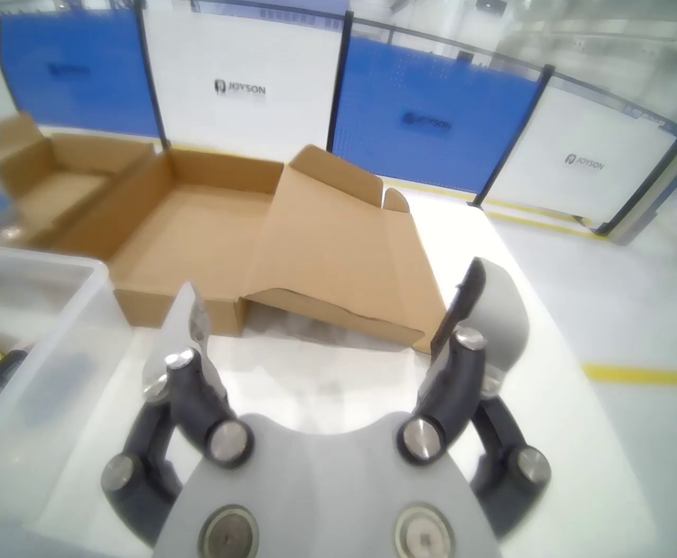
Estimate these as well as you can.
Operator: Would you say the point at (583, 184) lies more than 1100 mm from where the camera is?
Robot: yes
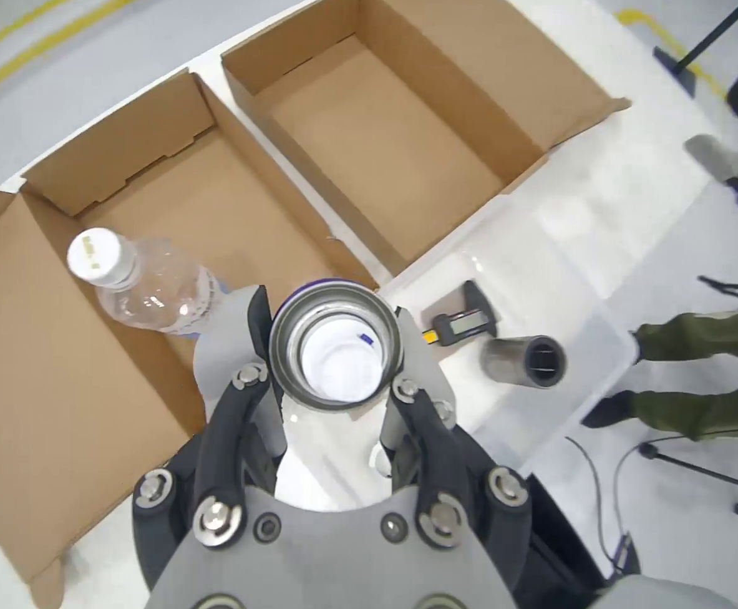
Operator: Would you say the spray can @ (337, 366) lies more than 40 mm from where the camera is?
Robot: yes
